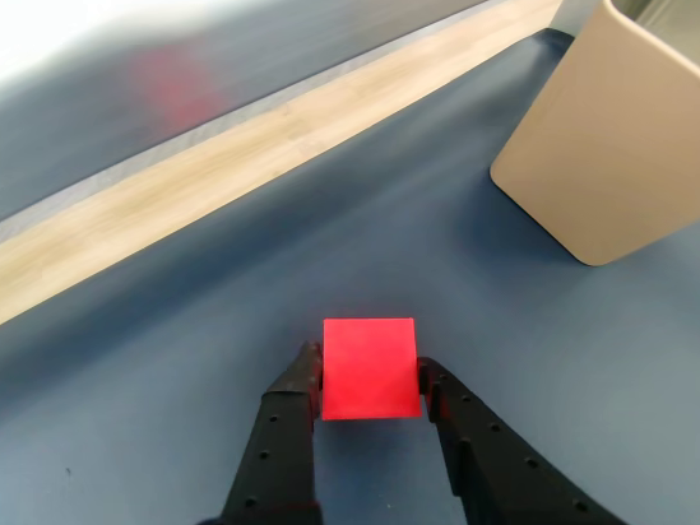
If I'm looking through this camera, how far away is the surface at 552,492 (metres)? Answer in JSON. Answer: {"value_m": 0.082}
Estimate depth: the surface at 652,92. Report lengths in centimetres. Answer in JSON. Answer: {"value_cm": 15.2}
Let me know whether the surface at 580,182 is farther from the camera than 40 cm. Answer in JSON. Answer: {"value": false}
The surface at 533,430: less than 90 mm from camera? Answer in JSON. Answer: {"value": false}
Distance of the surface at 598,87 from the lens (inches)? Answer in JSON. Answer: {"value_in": 6.5}
